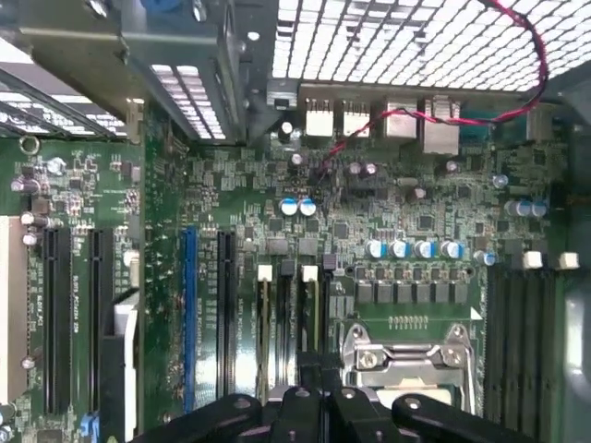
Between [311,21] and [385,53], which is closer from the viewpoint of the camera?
[311,21]

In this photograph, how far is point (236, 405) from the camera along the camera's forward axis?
0.332 ft

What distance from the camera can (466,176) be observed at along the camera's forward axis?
0.197 m

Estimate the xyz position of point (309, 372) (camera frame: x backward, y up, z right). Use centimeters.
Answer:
(-13.9, -5.6, 0.6)

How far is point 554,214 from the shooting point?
201mm

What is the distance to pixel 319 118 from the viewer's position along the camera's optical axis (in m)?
0.172

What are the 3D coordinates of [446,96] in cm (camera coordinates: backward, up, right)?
(-16.1, 5.8, 6.8)

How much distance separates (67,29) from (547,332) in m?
0.245

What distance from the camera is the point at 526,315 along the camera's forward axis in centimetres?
19.7

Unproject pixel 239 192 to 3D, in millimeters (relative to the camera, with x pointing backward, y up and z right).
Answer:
(-186, 18, -28)

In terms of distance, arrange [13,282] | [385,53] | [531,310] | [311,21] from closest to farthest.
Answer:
[311,21], [385,53], [13,282], [531,310]

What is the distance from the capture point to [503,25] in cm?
10.5

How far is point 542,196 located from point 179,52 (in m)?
0.203

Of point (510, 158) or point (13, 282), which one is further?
point (510, 158)

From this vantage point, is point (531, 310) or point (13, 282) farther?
point (531, 310)

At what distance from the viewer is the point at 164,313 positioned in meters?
0.138

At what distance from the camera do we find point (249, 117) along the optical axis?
0.587ft

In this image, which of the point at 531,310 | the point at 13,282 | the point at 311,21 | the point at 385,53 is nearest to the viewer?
the point at 311,21

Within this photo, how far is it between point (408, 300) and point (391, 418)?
0.091 m

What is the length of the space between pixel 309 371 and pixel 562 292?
0.520 ft

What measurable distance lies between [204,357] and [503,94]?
189mm

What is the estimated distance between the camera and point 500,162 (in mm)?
199

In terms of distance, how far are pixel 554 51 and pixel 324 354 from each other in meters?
0.137
